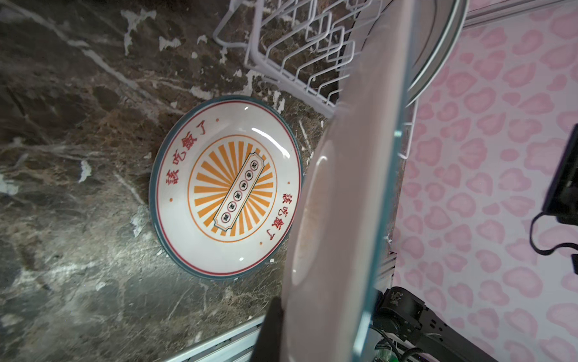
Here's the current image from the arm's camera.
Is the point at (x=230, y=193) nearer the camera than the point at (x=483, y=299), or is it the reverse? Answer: the point at (x=230, y=193)
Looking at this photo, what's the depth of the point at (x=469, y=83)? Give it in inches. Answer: 26.8 inches
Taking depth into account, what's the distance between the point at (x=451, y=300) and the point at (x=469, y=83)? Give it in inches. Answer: 25.1 inches
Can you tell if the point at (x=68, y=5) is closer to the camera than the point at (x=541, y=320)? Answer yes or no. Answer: yes
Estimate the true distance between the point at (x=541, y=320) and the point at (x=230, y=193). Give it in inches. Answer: 32.9 inches
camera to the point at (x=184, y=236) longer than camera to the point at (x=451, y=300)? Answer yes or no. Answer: no
